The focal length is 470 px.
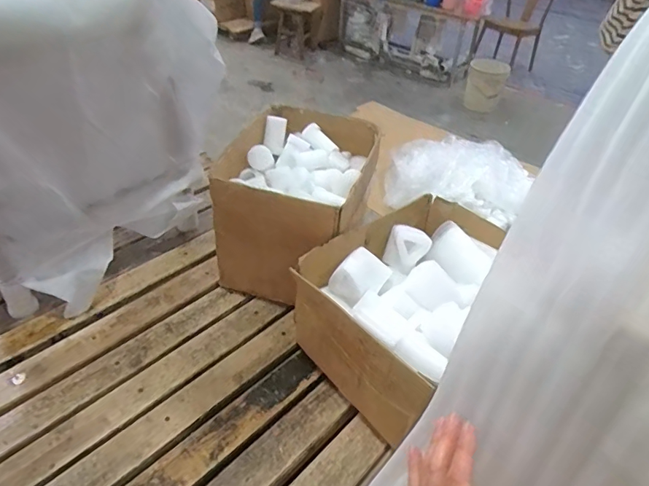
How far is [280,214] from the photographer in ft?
3.477

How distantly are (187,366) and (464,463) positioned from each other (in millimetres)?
802

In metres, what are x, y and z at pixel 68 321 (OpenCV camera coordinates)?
(-0.620, 0.190, 1.125)

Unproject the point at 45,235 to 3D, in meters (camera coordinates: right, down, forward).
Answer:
(-0.646, -0.017, 1.077)

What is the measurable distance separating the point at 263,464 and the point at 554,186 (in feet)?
2.538

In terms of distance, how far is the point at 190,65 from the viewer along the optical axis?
1.174 meters

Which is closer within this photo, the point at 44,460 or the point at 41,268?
the point at 44,460

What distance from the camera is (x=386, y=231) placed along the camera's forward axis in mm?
1106

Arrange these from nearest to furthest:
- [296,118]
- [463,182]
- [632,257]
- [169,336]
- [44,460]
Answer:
[632,257]
[44,460]
[169,336]
[296,118]
[463,182]

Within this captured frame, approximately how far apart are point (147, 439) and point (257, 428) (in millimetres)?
214

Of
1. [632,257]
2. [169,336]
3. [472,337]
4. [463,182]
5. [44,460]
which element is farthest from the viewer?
[463,182]

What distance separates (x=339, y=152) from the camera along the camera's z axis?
1.304 metres

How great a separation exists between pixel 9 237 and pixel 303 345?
2.276ft

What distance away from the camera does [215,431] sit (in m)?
0.936

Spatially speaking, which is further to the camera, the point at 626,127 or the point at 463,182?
the point at 463,182

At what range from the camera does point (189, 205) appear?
4.435ft

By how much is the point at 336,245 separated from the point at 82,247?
0.640 metres

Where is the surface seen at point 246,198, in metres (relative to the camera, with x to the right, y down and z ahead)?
(-0.175, -0.100, 1.049)

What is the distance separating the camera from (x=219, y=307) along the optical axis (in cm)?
120.0

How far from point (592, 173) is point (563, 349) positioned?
0.127 meters

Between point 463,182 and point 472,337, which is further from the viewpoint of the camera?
point 463,182

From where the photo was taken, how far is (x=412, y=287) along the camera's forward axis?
946 mm

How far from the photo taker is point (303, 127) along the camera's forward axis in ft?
4.331
